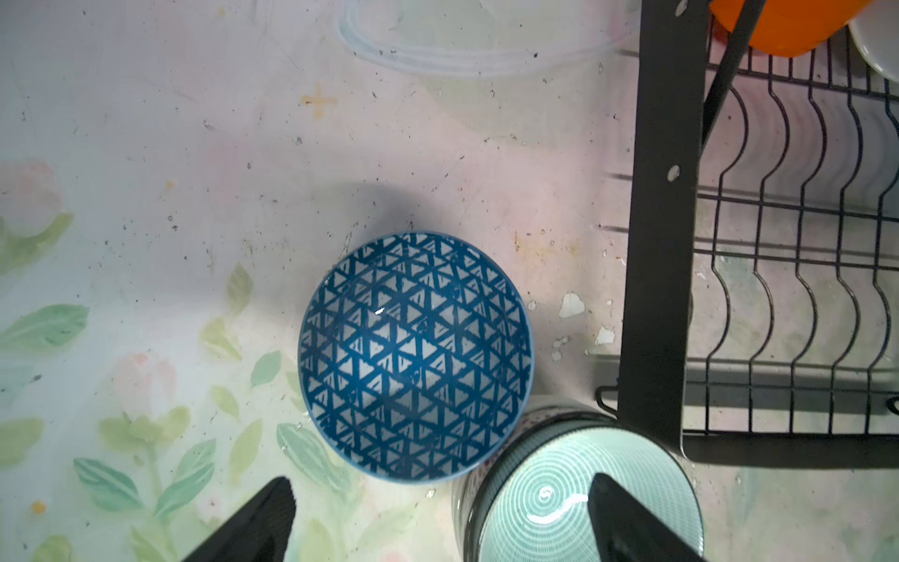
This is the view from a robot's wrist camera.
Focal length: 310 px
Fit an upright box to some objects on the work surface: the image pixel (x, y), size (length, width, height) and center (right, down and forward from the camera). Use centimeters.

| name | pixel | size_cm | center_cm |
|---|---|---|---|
| blue patterned bowl | [416, 350] | [11.4, 11.2, 7.7] | [-2.1, 3.6, 18.7] |

